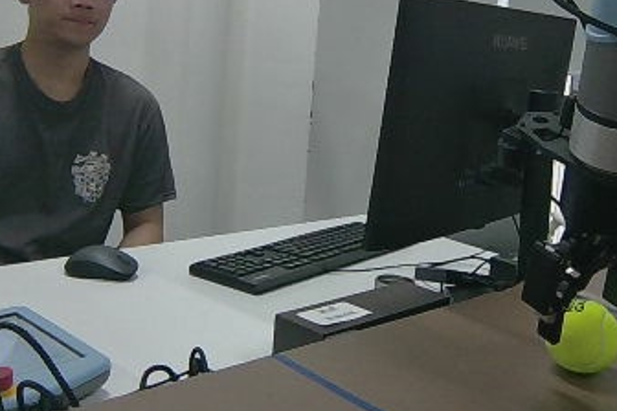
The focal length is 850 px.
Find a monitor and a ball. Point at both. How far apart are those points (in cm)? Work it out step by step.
Monitor: at (471, 59), depth ≈ 111.6 cm
Ball: at (588, 347), depth ≈ 76.9 cm
Gap across the image ≈ 28.6 cm
Depth gap = 111.6 − 76.9 = 34.7 cm
Straight-line distance = √(gap across the image² + depth gap²) = √(28.6² + 34.7²) = 45.0 cm
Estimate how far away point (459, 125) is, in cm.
112.0
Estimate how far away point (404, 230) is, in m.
1.063
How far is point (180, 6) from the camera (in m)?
2.606
